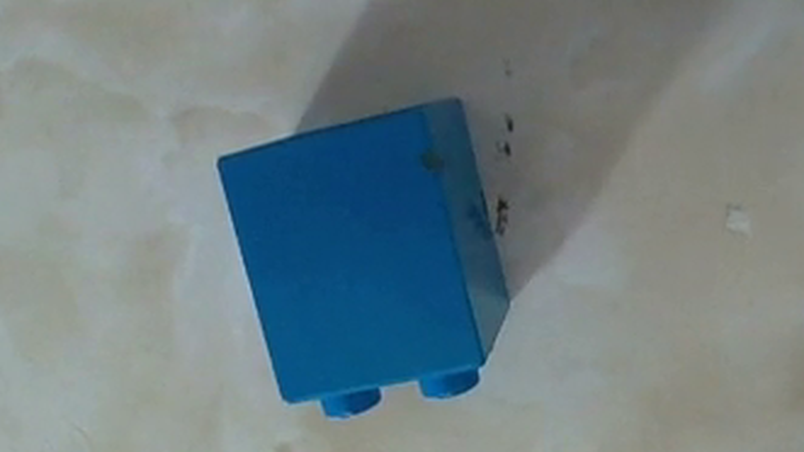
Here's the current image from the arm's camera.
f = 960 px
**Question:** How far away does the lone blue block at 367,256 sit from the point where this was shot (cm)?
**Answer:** ~13.9cm

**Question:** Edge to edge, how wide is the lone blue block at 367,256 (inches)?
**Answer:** ~1.6in

